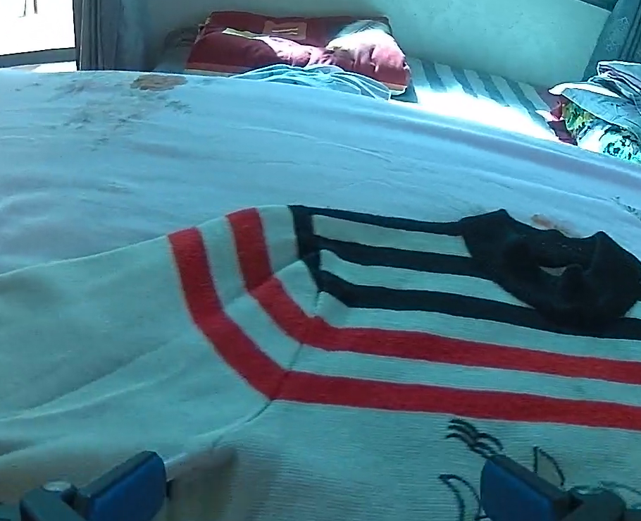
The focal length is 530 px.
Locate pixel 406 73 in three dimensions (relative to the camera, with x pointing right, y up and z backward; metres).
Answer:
(0.239, 0.534, -1.413)

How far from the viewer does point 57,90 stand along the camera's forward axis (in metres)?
0.518

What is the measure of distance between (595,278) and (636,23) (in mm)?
1779

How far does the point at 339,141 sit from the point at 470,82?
1339 millimetres

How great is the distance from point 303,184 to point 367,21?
57.85 inches

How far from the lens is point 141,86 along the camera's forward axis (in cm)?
54.1

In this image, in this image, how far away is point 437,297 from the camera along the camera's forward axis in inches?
12.75

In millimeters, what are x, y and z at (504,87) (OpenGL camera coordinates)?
(620, 606, -1659)

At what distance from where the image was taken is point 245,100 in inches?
21.01

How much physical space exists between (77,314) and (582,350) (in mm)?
310

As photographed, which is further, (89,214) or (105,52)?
(105,52)

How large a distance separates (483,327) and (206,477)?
0.189 meters

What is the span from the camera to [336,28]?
162.7cm

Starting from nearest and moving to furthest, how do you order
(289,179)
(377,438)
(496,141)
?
(377,438)
(289,179)
(496,141)

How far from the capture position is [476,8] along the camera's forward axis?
1.703 metres

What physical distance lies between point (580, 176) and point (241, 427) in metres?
0.454

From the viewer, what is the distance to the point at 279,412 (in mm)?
236

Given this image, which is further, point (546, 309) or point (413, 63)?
point (413, 63)

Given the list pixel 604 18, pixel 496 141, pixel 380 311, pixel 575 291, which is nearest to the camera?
pixel 380 311

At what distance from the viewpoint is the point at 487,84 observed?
1.652 meters

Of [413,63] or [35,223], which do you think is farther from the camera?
[413,63]

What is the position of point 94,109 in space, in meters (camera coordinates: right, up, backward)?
(-0.227, 0.158, -0.483)

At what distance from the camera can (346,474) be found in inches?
8.53
